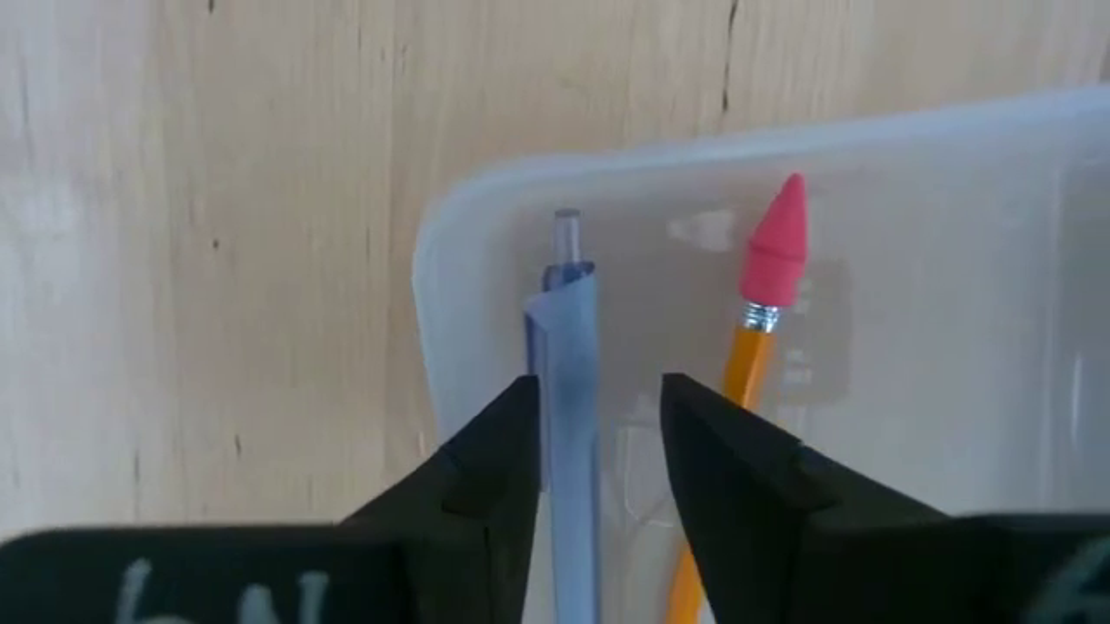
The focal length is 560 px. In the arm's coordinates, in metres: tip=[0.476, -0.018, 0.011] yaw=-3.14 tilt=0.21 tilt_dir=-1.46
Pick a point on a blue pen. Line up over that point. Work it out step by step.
Blue pen: at (568, 375)
Going straight down, the gripper lands at: (599, 387)
Offset right in the image ≈ -0.007 m
Offset up in the image ≈ 0.004 m
Image right, in the arm's axes = (cos(yaw), sin(yaw)) = (cos(-3.14), sin(-3.14)) = (-1.000, -0.002)
Image up, in the arm's axes = (-sin(yaw), cos(yaw)) = (0.002, -1.000)
Move = offset right × image right + offset up × image up = -0.007 × (-1.000, -0.002) + 0.004 × (0.002, -1.000) = (0.007, -0.004) m
New position = tip + move = (0.476, -0.018) + (0.007, -0.004) = (0.483, -0.022) m
Length of the move = √(0.007² + (-0.004)²) = 0.008 m
Lined up to begin with (within 0.02 m)? 0.008 < 0.02, so yes
